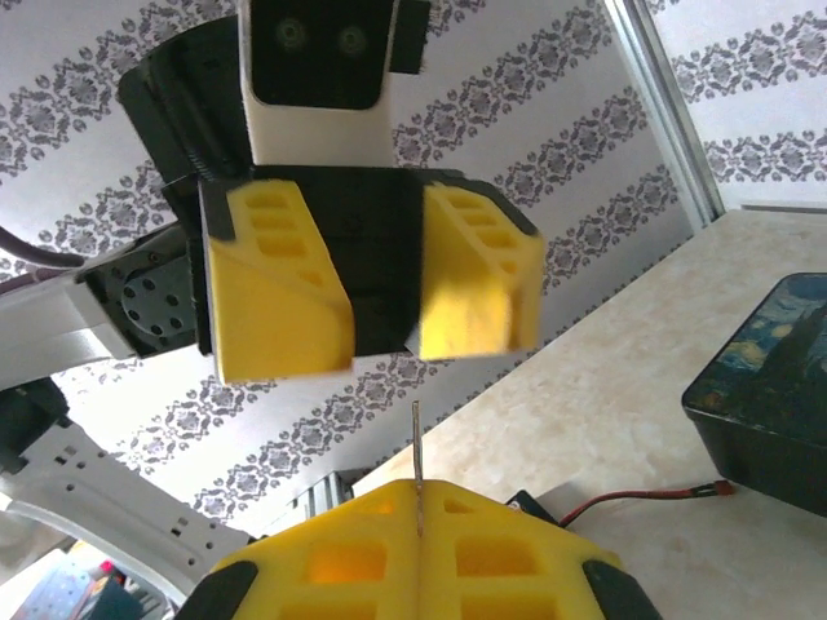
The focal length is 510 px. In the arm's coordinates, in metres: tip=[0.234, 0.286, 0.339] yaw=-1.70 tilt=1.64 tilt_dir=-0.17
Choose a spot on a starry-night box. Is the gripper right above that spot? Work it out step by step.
Starry-night box: at (765, 404)
Spot straight below the gripper: below the picture
Gap right in the picture: about 0.151 m
Gap up in the picture: about 0.236 m
Picture right, in the arm's axes = (cos(yaw), sin(yaw)) = (cos(-1.70), sin(-1.70)) = (-0.129, -0.992)
Picture up, in the arm's axes = (-sin(yaw), cos(yaw)) = (0.992, -0.129)
Move = gap right * picture right + gap up * picture up = 0.151 * (-0.129, -0.992) + 0.236 * (0.992, -0.129) = (0.215, -0.180) m
Goal = tip + move = (0.234, 0.286) + (0.215, -0.180) = (0.449, 0.106) m
Length of the move = sqrt(0.215^2 + (-0.180)^2) = 0.280 m
Lined up (within 0.02 m)? 0.280 >= 0.02, so no
